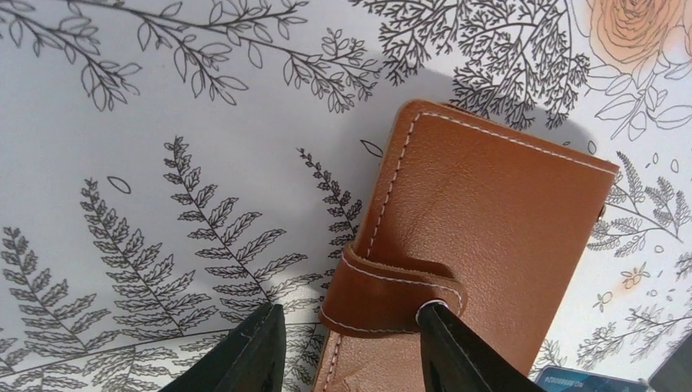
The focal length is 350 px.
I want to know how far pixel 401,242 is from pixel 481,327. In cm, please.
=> 4.1 centimetres
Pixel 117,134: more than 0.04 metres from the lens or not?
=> yes
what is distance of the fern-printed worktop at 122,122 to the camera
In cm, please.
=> 7.3 centimetres
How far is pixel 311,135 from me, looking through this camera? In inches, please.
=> 3.4 inches
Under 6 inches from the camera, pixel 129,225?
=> yes
